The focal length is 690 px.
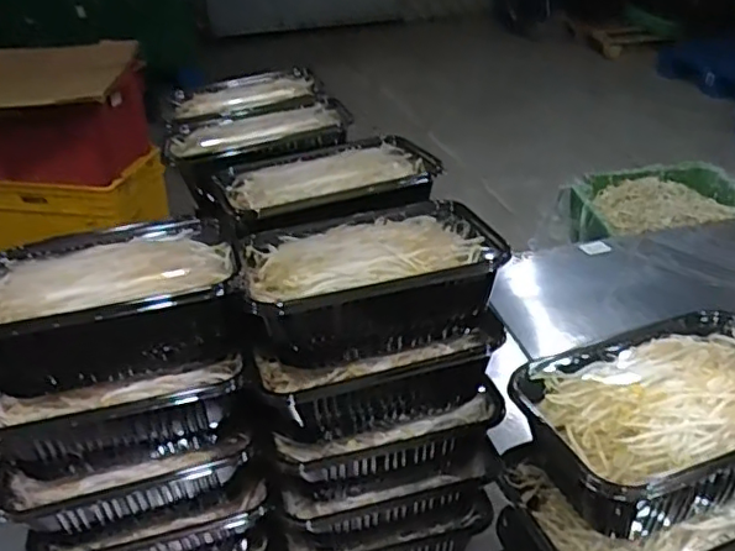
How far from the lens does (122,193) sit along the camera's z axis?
95.23 inches

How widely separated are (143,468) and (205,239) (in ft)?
0.55

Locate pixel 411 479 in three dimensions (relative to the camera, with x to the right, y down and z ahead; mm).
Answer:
(34, 157, 529)

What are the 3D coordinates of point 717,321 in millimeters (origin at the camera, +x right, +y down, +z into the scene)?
(241, 32, 472)

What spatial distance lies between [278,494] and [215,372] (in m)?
0.12

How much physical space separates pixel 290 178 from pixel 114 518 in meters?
0.30

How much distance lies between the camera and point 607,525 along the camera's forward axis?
39.9cm

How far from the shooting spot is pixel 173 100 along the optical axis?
2.609 ft

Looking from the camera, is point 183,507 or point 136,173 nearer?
point 183,507

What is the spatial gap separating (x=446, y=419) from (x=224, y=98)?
17.96 inches

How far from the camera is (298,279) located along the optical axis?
0.45 m

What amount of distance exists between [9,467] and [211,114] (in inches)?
16.55

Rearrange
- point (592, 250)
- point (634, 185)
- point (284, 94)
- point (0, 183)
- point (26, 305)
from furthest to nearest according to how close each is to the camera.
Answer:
point (0, 183), point (634, 185), point (592, 250), point (284, 94), point (26, 305)

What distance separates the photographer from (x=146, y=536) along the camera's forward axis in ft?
1.66

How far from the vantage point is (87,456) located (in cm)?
47.0

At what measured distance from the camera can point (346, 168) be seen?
0.58m

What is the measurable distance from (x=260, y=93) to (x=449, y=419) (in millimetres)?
456

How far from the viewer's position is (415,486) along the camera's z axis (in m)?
0.54

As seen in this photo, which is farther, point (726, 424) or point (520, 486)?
point (520, 486)

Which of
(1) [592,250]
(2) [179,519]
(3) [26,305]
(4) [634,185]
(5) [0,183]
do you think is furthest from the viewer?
(5) [0,183]

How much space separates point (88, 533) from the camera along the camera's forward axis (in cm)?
49.8

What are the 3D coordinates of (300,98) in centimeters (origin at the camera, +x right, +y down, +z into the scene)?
(-7.5, -19.9, 77.2)
